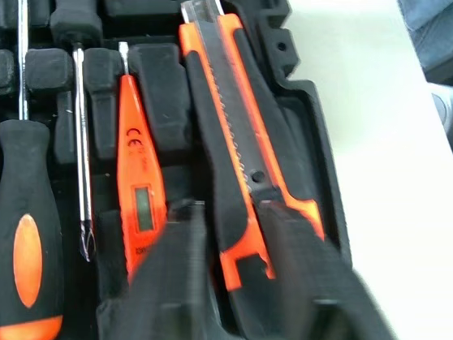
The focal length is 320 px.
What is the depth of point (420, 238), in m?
0.157
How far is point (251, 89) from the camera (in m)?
0.136
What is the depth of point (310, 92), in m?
0.139
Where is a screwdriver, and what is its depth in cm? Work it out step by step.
Position in the image: (139, 174)
Edges: (117, 161), (157, 157)
Size in pixels = √((157 - 117)² + (161 - 157)²) = 40 px
Real size ≈ 1.5 cm
Distance from the camera = focal length × real size / size in pixels = 320 × 1.5 / 40 = 12.0 cm
